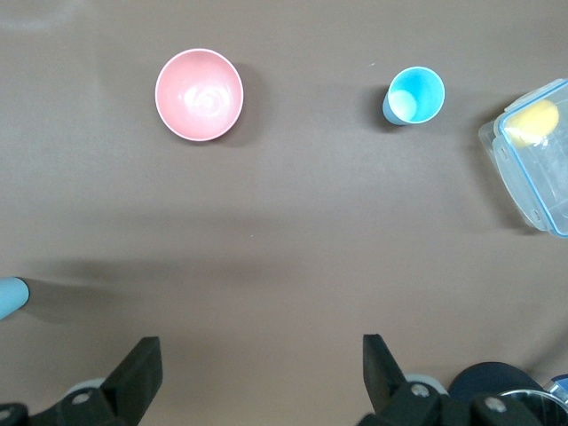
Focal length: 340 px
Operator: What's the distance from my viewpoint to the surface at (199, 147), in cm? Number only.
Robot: 57
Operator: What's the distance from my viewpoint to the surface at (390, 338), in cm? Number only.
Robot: 59
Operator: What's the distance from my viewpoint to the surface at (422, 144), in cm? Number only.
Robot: 55
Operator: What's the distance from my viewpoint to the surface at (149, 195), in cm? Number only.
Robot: 58
